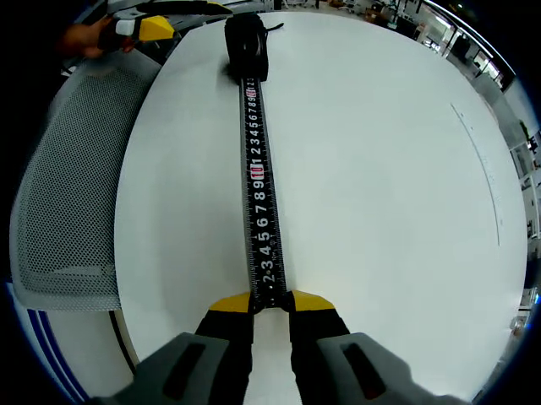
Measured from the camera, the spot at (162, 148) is 163 mm away.
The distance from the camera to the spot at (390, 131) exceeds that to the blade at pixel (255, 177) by 23 mm.
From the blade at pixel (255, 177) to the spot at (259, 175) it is 3 mm.
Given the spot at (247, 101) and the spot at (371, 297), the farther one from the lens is the spot at (247, 101).
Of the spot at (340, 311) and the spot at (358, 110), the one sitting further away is the spot at (358, 110).
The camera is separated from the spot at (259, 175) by 132 mm.
